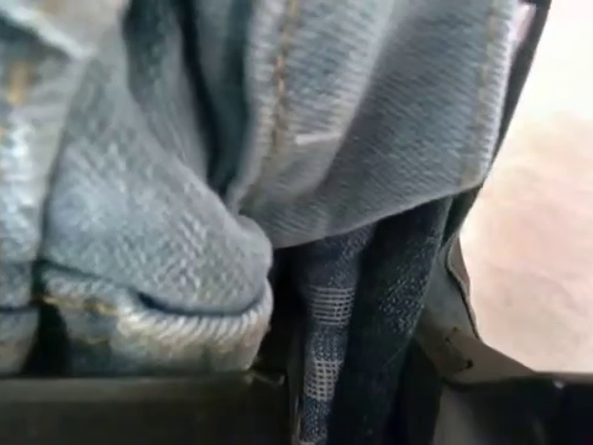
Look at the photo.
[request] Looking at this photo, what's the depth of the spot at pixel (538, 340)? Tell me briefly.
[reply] 21.7 cm from the camera.
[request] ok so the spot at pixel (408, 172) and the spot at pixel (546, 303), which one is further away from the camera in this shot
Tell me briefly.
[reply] Farther: the spot at pixel (546, 303)
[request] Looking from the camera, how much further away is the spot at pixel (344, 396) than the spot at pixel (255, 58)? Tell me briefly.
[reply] That's about 2.2 cm.
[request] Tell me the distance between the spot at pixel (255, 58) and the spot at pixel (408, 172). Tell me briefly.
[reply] I'd say 3.3 cm.
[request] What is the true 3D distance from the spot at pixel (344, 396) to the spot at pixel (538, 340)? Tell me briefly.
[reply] It comes to 18.4 cm.
